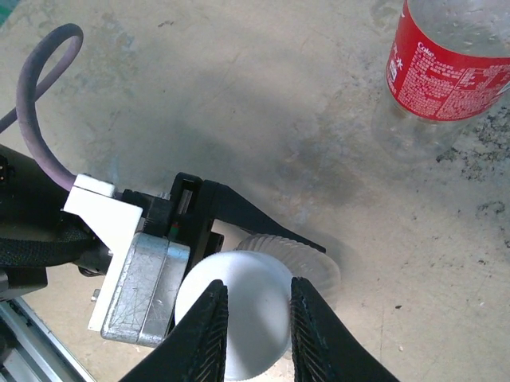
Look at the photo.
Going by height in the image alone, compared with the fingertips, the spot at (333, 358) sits lower.
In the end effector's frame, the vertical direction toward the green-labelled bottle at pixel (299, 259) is down.
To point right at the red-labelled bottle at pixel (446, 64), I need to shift 8.5 centimeters to the right and 5.8 centimeters up.
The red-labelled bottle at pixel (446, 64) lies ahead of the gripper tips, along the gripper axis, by 8.4 centimeters.
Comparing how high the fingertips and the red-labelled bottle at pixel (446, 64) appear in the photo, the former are lower.
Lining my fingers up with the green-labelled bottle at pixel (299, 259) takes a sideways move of 2.1 centimeters to the right.
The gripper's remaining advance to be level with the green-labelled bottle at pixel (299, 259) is 6.2 centimeters.
